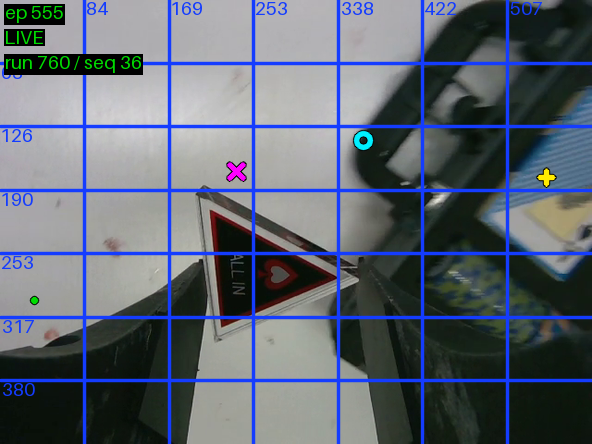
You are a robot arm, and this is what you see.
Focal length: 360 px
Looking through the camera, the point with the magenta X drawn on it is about 25.7 centimetres away.
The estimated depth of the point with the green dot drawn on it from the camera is 27.6 centimetres.
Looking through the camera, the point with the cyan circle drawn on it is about 24.4 centimetres away.
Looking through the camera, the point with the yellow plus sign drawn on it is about 20.1 centimetres away.
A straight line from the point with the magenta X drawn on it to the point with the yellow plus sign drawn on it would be 19.1 centimetres long.
